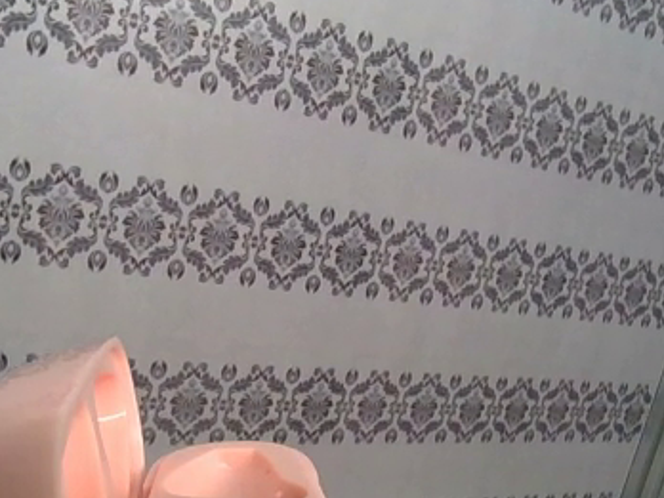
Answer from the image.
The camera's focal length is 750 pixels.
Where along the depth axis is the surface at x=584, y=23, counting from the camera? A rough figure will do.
28 inches from the camera.

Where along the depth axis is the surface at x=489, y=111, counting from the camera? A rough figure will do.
26 inches from the camera.

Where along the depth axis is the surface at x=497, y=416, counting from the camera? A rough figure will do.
30 inches from the camera.

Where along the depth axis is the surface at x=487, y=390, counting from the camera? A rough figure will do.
29 inches from the camera.

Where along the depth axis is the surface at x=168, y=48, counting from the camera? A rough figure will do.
20 inches from the camera.

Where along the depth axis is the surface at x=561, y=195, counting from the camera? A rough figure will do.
29 inches from the camera.

